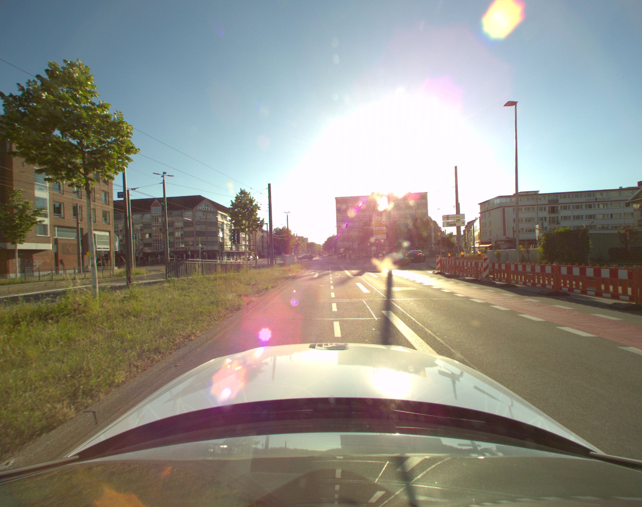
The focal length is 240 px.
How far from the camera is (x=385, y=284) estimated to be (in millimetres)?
11626

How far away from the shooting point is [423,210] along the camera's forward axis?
7546cm

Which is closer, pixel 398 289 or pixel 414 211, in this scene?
pixel 398 289

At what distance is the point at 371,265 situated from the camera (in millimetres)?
28878

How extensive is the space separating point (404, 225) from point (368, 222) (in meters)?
11.3

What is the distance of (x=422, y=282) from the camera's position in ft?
39.9

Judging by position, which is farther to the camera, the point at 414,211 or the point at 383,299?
the point at 414,211

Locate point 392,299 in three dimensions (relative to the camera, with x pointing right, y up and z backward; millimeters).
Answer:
(2198, -1530, -7875)

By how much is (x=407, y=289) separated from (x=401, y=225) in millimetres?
70198

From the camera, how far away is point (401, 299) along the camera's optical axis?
7667mm

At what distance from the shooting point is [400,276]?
15439 mm

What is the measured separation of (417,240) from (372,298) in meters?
68.8

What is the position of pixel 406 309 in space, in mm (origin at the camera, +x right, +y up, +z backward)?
(2151, -1510, -6421)

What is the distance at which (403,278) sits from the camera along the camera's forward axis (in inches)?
549

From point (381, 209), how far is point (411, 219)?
9.71 meters

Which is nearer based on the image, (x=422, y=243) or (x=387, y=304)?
(x=387, y=304)

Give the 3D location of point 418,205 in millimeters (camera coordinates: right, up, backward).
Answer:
(29154, 14463, -75539)

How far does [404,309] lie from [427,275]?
1035cm

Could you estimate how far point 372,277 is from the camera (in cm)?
1478

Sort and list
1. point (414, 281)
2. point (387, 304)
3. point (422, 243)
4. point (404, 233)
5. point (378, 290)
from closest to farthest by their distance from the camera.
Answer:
point (387, 304) → point (378, 290) → point (414, 281) → point (404, 233) → point (422, 243)

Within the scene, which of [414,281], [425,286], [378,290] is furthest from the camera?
[414,281]

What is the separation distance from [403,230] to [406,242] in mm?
7832

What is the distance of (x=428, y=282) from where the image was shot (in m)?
12.2
